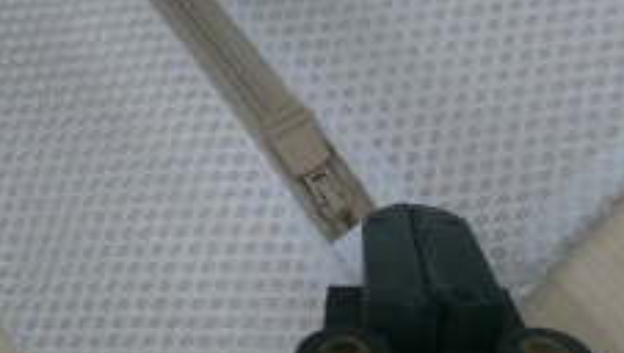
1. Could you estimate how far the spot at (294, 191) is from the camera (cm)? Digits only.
13.4
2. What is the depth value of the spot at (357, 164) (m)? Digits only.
0.132
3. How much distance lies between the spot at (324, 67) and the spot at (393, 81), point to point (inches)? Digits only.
0.6
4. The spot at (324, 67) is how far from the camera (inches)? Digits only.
5.5
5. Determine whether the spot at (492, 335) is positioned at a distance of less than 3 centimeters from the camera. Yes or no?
No.
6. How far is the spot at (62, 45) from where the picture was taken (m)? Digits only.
0.156
